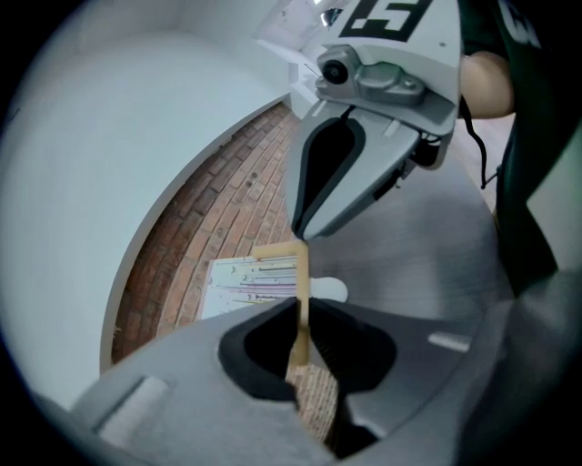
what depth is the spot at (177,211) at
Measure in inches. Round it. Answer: 17 in
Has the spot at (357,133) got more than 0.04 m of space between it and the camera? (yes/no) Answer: Yes
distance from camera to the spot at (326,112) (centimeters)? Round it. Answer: 9 cm
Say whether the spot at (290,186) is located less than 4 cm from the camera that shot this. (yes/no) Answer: No
